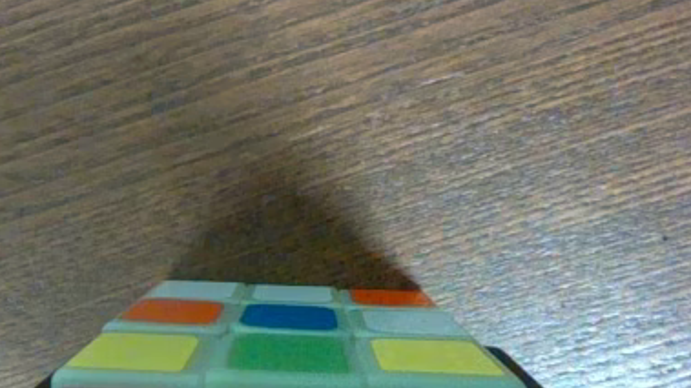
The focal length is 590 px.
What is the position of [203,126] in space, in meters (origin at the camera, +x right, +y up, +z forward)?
(-0.030, 0.014, 0.122)

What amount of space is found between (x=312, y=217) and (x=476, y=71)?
0.149ft

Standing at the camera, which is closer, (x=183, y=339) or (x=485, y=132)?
(x=183, y=339)

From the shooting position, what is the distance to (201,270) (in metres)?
0.123

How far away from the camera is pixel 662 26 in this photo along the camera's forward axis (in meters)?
0.128

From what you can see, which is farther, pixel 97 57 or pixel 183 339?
pixel 97 57

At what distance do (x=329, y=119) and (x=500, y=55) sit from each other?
3.8 centimetres

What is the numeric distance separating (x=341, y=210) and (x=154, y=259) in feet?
0.135

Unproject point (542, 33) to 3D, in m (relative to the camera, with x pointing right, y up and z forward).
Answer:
(0.040, 0.033, 0.127)

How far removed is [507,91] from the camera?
12.7 centimetres

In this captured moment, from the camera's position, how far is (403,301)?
11.5 centimetres

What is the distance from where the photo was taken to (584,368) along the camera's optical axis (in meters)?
0.130

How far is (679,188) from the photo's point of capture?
0.130m

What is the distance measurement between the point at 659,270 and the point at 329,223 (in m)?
0.068

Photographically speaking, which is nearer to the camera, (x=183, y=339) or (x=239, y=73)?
(x=183, y=339)

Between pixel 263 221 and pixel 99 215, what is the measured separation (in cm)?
3.5

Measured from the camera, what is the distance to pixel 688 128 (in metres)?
0.130

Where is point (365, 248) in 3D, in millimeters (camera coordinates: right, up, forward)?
(4, -11, 125)

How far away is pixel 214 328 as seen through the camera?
88 millimetres

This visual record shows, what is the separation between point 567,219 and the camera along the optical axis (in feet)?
0.421

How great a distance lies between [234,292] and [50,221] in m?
0.044
